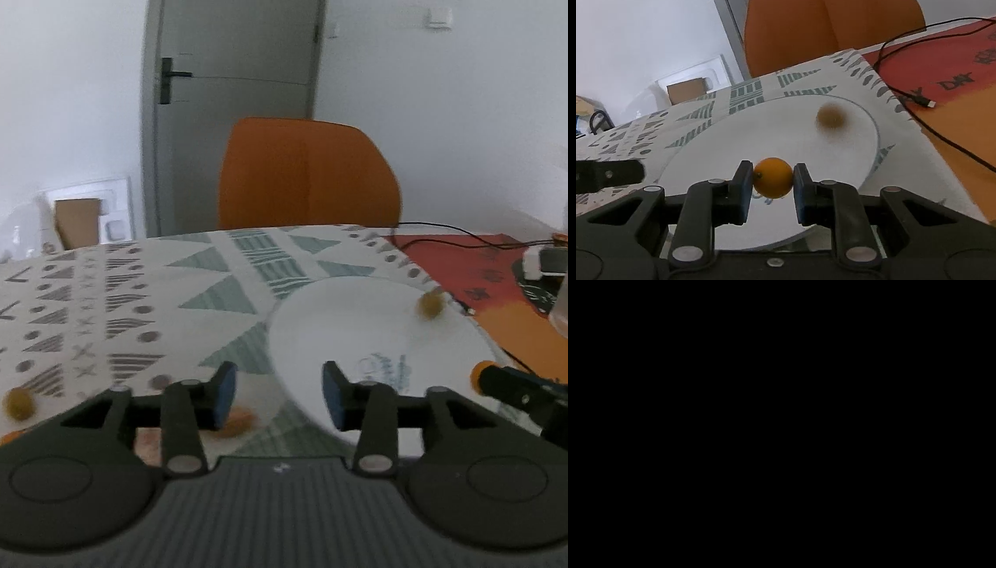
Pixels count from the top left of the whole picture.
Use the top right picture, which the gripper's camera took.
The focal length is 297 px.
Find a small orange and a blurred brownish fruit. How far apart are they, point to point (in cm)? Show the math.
Small orange: at (772, 178), depth ≈ 12.5 cm
Blurred brownish fruit: at (830, 115), depth ≈ 29.6 cm
Offset across the image ≈ 5.9 cm
Depth offset = 29.6 − 12.5 = 17.1 cm
Distance = √(offset across the image² + depth offset²) = √(5.9² + 17.1²) = 18.1 cm
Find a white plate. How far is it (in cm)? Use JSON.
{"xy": [727, 141], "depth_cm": 32.8}
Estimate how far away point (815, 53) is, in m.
0.768
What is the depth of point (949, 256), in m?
0.049
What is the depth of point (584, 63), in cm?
170.9
